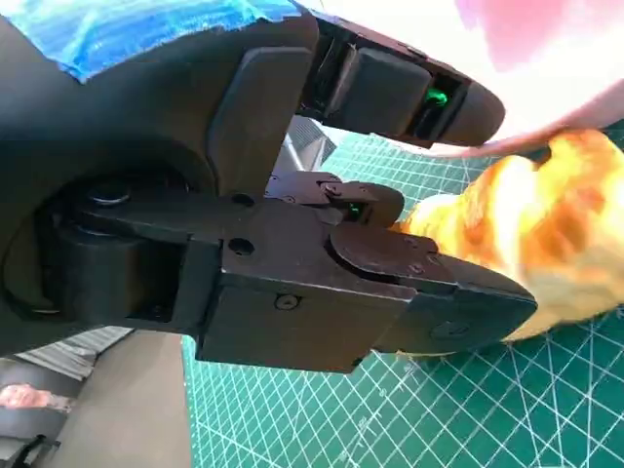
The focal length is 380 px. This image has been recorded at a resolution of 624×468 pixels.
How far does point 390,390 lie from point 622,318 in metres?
0.089

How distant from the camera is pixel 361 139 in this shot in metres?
0.369

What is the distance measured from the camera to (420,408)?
0.492 feet

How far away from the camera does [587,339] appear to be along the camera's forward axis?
0.122 m

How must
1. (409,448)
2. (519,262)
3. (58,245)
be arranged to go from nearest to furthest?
(58,245)
(519,262)
(409,448)

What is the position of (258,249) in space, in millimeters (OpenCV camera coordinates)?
(-8, 2, 62)

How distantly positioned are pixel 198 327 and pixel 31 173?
0.034m

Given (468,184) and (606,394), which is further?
(468,184)

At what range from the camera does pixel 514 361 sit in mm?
135

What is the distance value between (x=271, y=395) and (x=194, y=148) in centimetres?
19.0

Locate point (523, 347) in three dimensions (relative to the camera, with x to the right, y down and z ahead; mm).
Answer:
(76, 40, 135)

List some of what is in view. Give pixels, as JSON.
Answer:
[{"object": "pink bowl", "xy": [546, 40]}, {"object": "bread", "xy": [531, 219]}]

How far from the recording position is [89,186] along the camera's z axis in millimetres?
56

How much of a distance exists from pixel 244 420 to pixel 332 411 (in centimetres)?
7.1

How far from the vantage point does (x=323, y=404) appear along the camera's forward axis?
0.616 ft

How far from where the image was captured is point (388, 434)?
0.153 m

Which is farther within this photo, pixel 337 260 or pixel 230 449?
pixel 230 449

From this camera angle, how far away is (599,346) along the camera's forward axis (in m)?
0.119
